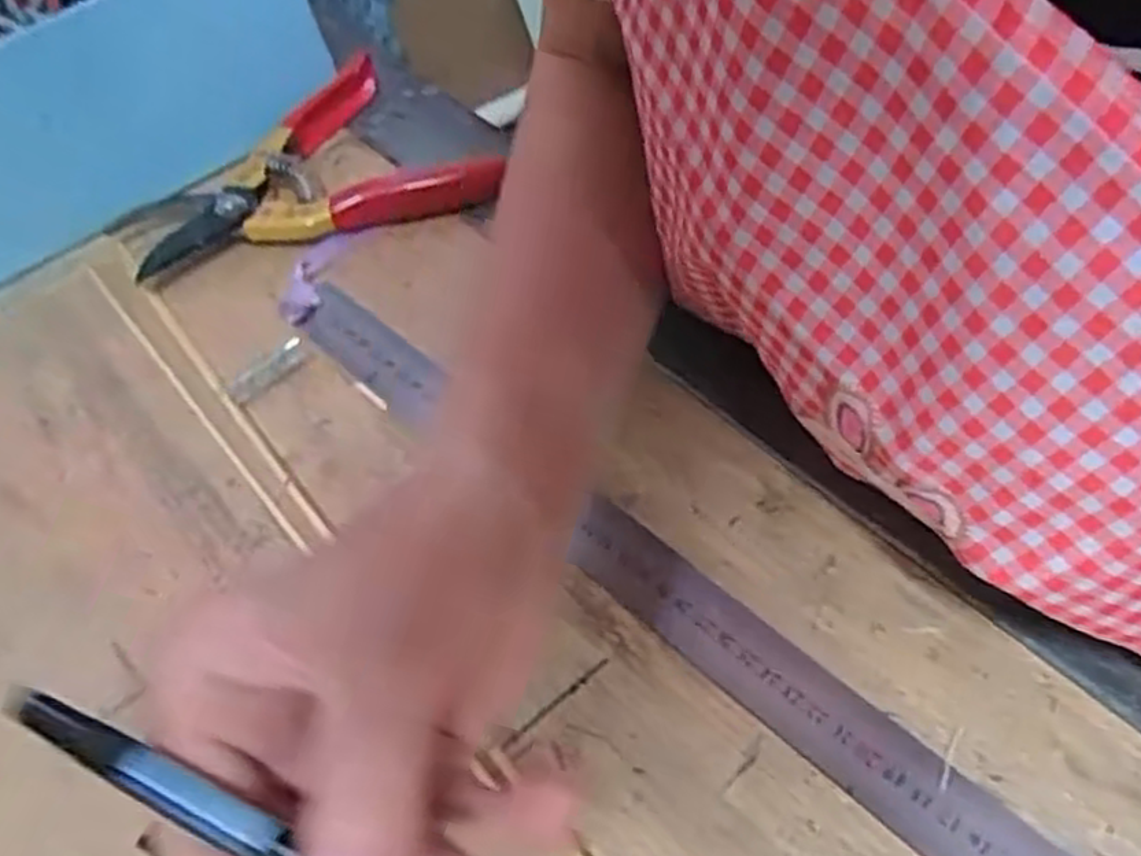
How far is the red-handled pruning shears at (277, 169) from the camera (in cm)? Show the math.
Opposite edges: (143, 255), (503, 172)
Physical size across the view ≈ 18.7 cm
Size in pixels = √((503 - 143)² + (255 - 172)²) = 369 px
Focal length ≈ 950 px
Distance from the camera = focal length · physical size / size in pixels = 950 · 18.7 / 369 = 48.1 cm
